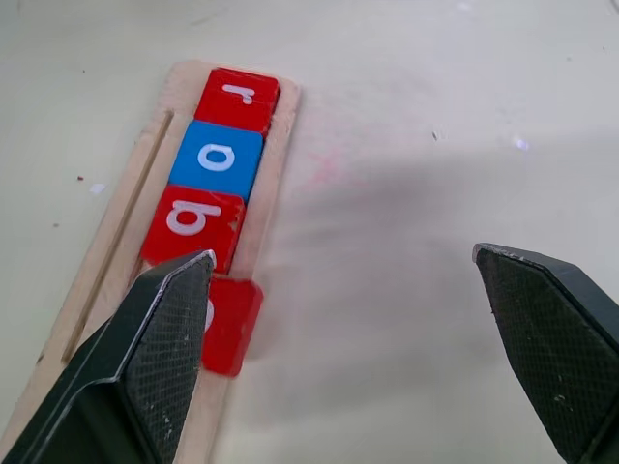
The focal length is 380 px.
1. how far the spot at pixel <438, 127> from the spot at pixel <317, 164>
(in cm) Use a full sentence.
The direct distance between the spot at pixel <438, 127> and the spot at pixel <317, 164> works out to 5.7 cm.
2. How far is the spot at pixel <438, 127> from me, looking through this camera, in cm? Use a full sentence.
In this image, the depth of the spot at pixel <438, 127> is roughly 16.6 cm.
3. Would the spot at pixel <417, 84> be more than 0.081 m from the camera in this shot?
yes
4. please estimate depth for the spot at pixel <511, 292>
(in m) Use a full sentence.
In camera coordinates, the spot at pixel <511, 292> has a depth of 0.085 m.
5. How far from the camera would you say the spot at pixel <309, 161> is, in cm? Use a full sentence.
The distance between the lens and the spot at pixel <309, 161> is 15.8 cm.
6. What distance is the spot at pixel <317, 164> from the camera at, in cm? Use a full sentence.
The spot at pixel <317, 164> is at a depth of 15.7 cm.
